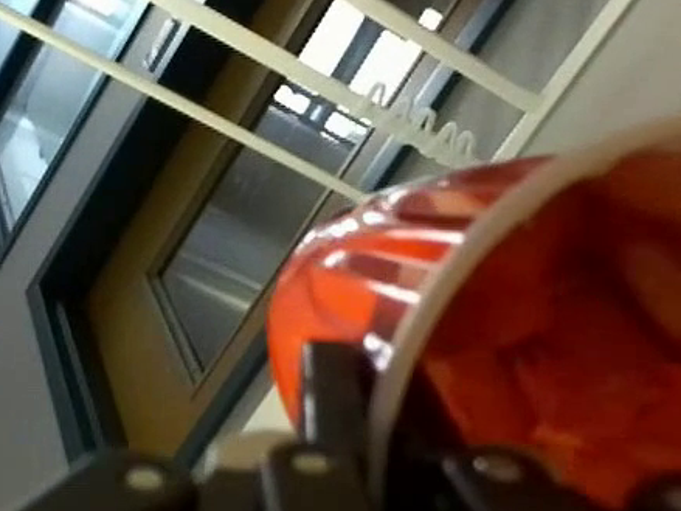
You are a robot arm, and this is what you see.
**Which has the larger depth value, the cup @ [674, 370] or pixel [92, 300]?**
pixel [92, 300]

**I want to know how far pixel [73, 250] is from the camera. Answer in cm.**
372

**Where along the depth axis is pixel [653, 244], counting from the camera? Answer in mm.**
209

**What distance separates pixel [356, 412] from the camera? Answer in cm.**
15

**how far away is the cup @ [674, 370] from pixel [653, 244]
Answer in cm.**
2

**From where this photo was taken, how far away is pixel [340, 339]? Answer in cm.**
18

